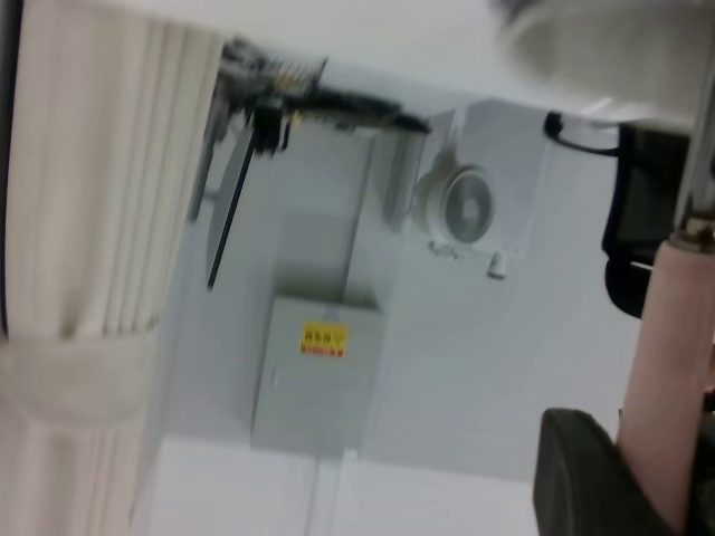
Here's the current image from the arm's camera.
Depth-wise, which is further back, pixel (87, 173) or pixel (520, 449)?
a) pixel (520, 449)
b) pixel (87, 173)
a
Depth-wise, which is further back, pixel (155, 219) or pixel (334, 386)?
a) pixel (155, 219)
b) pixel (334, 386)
b
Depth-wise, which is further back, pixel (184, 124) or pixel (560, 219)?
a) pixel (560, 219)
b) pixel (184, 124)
a
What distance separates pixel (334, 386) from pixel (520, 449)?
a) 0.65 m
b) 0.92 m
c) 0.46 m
b
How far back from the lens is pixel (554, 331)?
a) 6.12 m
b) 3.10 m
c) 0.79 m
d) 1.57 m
b
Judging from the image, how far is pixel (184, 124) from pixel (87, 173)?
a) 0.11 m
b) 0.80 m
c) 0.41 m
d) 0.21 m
a
